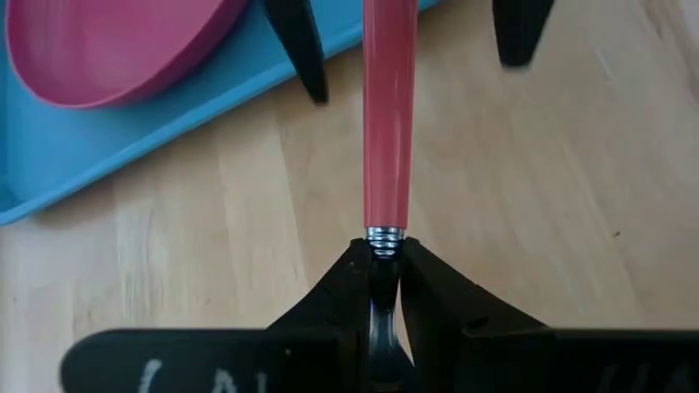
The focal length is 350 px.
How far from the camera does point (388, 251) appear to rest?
0.334ft

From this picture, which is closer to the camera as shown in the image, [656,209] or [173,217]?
[656,209]

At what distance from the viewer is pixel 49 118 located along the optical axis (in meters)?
0.303

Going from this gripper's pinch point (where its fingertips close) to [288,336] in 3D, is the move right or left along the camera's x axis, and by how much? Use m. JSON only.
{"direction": "left", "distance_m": 0.016}

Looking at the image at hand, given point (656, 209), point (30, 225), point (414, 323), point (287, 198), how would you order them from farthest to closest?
point (30, 225), point (287, 198), point (656, 209), point (414, 323)

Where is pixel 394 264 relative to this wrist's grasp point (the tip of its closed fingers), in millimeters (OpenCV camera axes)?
(2, 0, -8)

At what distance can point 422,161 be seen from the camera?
181 millimetres

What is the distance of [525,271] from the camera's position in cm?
15.6

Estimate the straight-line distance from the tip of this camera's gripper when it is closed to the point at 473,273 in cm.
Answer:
7.2

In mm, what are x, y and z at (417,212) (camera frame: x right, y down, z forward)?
(33, 7, 177)

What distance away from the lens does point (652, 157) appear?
0.146 m

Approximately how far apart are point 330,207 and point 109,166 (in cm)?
15.4

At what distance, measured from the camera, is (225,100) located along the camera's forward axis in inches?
7.98

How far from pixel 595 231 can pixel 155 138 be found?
9.53 inches

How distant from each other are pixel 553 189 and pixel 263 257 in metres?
0.154

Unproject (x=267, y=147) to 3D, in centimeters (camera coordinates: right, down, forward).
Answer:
(-5.2, -3.2, 21.7)

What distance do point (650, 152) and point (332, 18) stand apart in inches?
6.99

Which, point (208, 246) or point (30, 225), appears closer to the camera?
point (208, 246)

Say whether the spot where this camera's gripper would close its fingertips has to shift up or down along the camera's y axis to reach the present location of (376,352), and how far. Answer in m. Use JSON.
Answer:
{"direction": "down", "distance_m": 0.022}

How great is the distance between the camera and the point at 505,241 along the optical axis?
0.528ft

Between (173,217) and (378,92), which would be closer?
(378,92)

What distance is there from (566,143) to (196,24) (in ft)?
0.812

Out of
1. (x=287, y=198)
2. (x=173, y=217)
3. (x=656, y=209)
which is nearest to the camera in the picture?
(x=656, y=209)

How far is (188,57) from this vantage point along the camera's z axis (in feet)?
0.676

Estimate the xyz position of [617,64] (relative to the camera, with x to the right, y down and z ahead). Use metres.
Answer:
(0.119, -0.060, 0.157)

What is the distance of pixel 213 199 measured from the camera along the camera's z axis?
22.5 centimetres

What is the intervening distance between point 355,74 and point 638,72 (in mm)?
135
